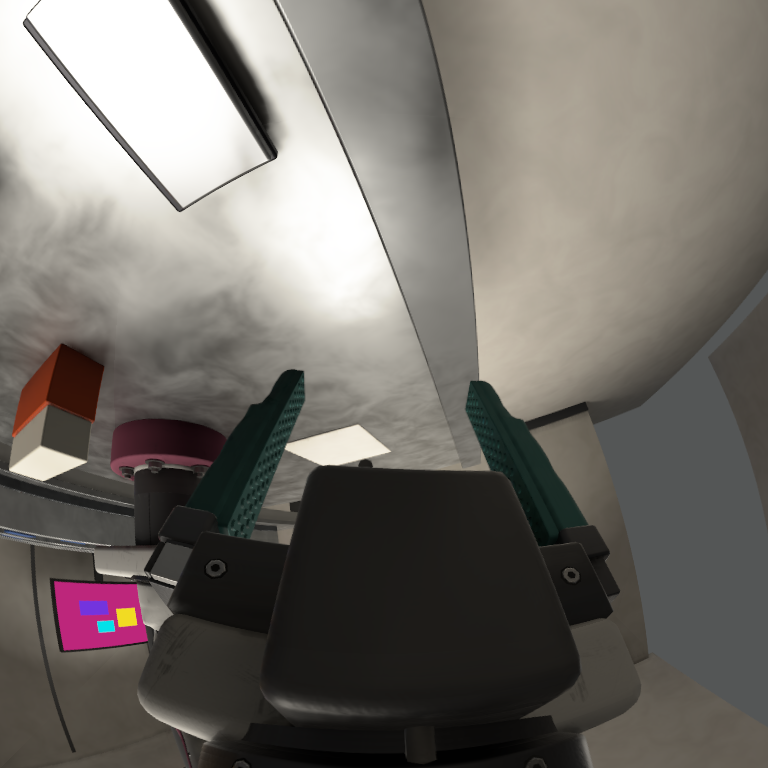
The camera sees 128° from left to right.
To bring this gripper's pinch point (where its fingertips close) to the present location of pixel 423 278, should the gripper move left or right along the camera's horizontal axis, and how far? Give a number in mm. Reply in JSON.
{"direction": "right", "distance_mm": 24}

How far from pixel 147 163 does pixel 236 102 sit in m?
0.047

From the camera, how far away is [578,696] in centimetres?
3.0

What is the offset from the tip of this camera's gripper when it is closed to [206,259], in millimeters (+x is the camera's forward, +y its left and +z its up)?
(11, 109, 78)

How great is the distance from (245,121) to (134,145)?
49 mm

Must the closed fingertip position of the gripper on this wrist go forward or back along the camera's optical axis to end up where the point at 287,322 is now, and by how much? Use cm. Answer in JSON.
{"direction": "forward", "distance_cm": 8.3}

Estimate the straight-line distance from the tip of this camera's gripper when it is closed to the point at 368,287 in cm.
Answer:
9.9

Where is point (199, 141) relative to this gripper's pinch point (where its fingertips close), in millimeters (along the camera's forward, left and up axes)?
(-67, 77, 102)

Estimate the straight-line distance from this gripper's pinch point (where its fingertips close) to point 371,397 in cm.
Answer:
23.3

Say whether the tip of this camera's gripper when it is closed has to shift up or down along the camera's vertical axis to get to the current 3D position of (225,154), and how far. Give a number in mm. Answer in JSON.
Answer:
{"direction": "up", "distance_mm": 99}

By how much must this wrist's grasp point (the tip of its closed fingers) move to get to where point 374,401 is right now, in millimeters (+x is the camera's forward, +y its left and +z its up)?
(244, 13, -18)

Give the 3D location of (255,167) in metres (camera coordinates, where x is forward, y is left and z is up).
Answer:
(0.121, 0.056, 0.094)

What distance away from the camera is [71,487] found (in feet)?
1.674

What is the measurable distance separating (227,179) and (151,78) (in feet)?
0.196

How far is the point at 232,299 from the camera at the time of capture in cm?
21.5

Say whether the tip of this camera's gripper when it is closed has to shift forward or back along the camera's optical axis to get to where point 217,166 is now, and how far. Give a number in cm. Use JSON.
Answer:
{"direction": "back", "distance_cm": 5.4}

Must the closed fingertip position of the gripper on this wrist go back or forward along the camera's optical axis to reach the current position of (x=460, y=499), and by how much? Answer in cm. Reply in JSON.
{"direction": "back", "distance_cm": 12.4}

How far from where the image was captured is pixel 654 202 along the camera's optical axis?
1.127 metres

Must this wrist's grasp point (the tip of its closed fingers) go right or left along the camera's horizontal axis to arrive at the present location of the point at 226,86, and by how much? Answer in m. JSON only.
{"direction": "left", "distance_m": 0.060}

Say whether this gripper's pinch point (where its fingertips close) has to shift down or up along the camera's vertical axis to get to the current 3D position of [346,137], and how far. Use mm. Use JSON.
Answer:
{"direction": "up", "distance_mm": 108}
